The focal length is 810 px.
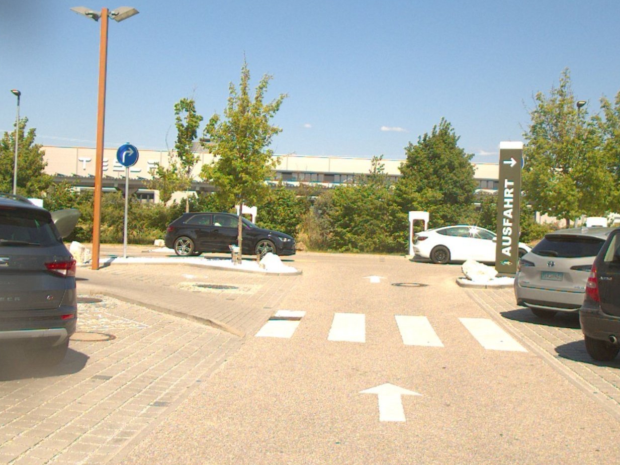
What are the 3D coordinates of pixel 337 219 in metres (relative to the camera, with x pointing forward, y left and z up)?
(35.24, -1.17, 0.53)

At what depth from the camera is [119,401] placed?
688 centimetres

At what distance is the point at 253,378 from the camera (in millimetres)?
7809

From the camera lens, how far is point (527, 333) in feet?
37.0

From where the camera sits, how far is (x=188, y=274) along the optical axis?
19246mm

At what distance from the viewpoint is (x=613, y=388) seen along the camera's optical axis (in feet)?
25.1

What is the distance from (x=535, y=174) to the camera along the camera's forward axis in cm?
2006

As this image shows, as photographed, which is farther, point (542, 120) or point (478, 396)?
point (542, 120)

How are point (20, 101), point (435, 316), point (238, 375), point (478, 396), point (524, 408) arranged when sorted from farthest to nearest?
1. point (20, 101)
2. point (435, 316)
3. point (238, 375)
4. point (478, 396)
5. point (524, 408)

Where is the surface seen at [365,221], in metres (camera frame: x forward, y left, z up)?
(35.12, -2.41, 0.44)

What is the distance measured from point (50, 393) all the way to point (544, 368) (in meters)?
4.93

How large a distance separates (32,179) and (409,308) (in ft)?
102

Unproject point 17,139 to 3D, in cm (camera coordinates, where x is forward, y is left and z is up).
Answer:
(4067, 1475, 447)

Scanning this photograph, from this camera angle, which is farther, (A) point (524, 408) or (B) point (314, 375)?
(B) point (314, 375)

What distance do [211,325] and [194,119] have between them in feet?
76.1

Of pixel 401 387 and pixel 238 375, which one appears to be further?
pixel 238 375

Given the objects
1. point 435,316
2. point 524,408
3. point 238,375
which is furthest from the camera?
point 435,316

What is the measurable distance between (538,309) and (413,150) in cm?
2573

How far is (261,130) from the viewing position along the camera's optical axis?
21.2 metres

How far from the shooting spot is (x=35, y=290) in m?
7.14

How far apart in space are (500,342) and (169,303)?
5.48 meters

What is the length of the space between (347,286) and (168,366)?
9.05 meters

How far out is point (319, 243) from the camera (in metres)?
37.3
